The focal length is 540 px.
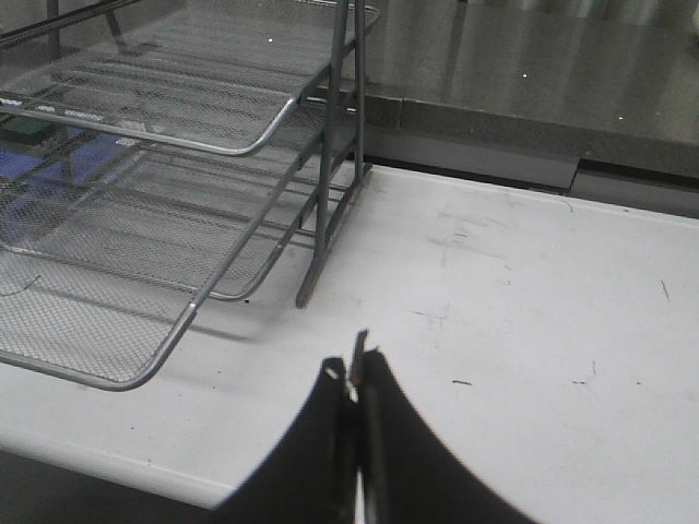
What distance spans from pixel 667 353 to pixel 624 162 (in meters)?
0.257

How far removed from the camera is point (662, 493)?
0.365 meters

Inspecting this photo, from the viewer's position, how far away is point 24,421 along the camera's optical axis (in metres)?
0.374

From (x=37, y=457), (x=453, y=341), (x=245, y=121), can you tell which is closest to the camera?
(x=37, y=457)

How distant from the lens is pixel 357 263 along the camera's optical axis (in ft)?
1.792

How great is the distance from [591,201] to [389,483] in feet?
2.263

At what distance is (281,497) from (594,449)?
1.279ft

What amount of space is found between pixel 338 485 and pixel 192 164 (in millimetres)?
632

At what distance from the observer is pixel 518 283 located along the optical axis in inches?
21.24

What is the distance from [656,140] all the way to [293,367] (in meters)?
0.487

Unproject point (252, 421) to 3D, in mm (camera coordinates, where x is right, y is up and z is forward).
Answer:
(-67, -124, 387)

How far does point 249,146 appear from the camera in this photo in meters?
0.387

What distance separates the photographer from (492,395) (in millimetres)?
422

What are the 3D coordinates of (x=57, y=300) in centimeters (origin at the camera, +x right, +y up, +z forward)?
(-25.1, -4.5, 47.2)

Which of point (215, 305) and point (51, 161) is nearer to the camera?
point (215, 305)

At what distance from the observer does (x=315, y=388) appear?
0.318 ft

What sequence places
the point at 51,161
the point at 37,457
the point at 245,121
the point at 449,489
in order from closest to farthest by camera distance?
1. the point at 449,489
2. the point at 37,457
3. the point at 245,121
4. the point at 51,161

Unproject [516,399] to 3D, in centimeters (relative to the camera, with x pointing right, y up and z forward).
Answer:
(13.2, -11.6, 42.1)

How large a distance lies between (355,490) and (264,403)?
31.9 centimetres

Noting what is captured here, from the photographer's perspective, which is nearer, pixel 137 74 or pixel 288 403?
pixel 288 403

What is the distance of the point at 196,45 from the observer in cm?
56.4

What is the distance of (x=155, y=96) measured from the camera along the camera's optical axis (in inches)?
17.80

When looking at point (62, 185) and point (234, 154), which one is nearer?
point (234, 154)
